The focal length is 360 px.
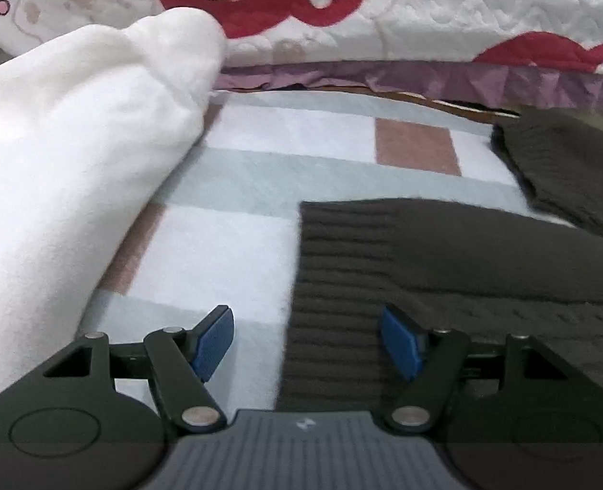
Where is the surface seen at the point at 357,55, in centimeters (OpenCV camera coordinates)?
(5.1, -17.4, 29.9)

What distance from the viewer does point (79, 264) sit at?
155 mm

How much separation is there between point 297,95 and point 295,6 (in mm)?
86

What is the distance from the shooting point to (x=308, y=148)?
0.262m

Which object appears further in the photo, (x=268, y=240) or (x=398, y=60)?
(x=398, y=60)

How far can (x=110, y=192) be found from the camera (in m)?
0.175

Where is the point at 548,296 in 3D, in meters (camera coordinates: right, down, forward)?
(0.141, 0.030, 0.171)

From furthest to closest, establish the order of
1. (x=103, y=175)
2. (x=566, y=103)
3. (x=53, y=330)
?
(x=566, y=103) > (x=103, y=175) > (x=53, y=330)

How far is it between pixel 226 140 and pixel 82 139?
117 millimetres

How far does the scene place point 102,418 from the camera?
56 millimetres

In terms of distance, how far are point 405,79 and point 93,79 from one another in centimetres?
27.1

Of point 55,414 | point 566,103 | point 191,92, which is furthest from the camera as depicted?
point 566,103

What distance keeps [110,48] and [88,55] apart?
0.016 m

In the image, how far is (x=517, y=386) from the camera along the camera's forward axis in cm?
6.5

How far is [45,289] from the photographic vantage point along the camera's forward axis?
0.133 m

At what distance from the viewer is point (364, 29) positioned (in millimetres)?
276

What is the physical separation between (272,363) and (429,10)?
298mm

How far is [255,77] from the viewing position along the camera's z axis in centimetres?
32.2

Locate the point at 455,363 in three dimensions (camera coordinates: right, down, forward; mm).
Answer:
(38, 30, 81)

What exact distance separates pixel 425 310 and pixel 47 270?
0.180m

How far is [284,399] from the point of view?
0.482ft

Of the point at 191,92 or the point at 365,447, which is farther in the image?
the point at 191,92
